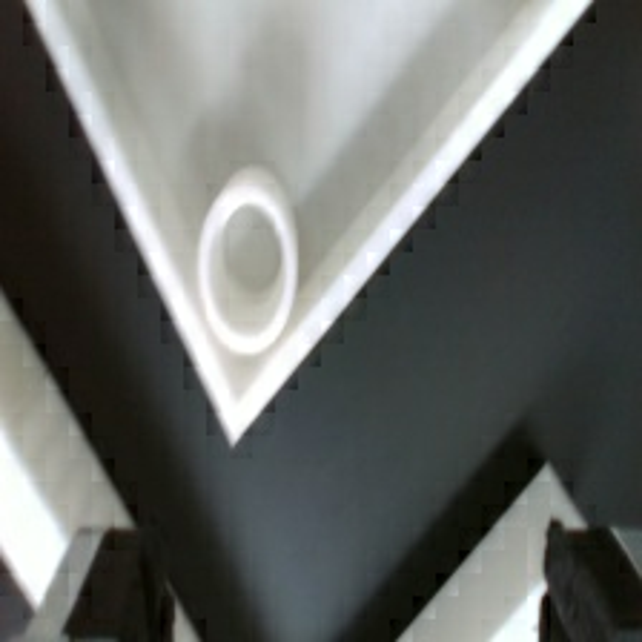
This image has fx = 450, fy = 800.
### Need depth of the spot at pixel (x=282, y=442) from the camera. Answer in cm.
Depth: 18.9 cm.

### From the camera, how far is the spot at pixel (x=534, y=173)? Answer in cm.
About 17.8 cm.

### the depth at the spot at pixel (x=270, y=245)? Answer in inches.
It's about 6.9 in away.

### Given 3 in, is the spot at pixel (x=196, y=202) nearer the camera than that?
no

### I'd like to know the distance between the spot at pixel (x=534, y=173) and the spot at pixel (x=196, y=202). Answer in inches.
approx 5.1 in

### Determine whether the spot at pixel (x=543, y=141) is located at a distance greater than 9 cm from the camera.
yes

